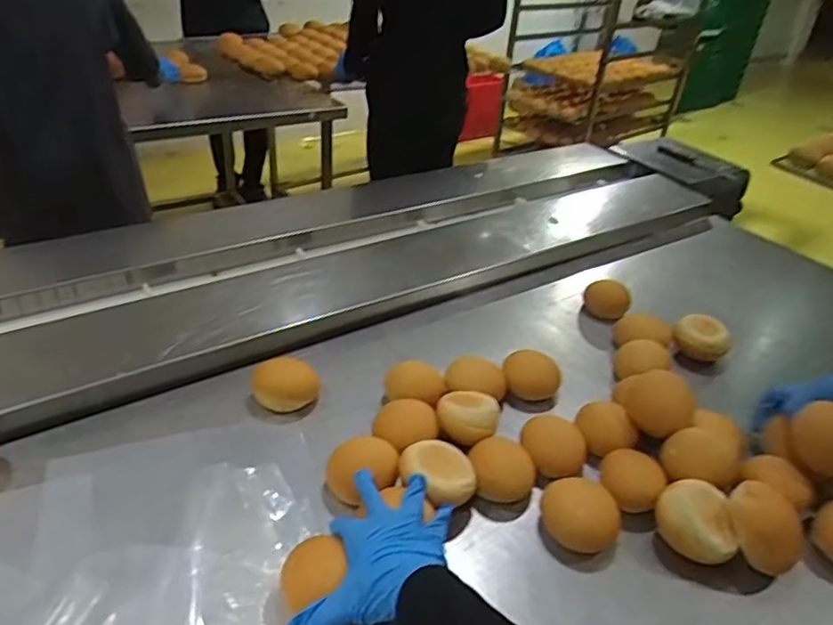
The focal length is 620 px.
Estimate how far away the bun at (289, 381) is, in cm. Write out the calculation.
Opposite edges: (249, 385), (320, 385)
Physical size ≈ 9.0 cm
Apparent size = 320 - 249 = 71 px
Depth = focal length · physical size / apparent size = 620 · 9.0 / 71 = 78.6 cm
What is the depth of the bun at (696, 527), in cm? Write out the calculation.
Opposite edges: (697, 479), (697, 563)
Physical size ≈ 8.9 cm
Apparent size = 563 - 479 = 84 px
Depth = focal length · physical size / apparent size = 620 · 8.9 / 84 = 65.7 cm
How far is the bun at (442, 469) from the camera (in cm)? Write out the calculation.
Opposite edges: (399, 473), (475, 473)
Physical size ≈ 8.3 cm
Apparent size = 475 - 399 = 76 px
Depth = focal length · physical size / apparent size = 620 · 8.3 / 76 = 67.7 cm
